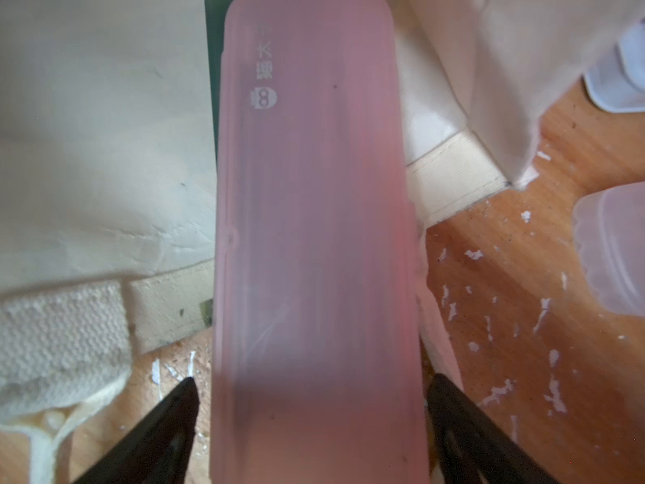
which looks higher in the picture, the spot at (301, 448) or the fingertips the fingertips
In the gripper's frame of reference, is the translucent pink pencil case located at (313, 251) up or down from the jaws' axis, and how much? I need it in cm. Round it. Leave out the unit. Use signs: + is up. 4
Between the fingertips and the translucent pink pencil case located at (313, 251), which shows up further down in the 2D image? the fingertips
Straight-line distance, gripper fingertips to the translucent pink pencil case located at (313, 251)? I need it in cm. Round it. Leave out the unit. 5
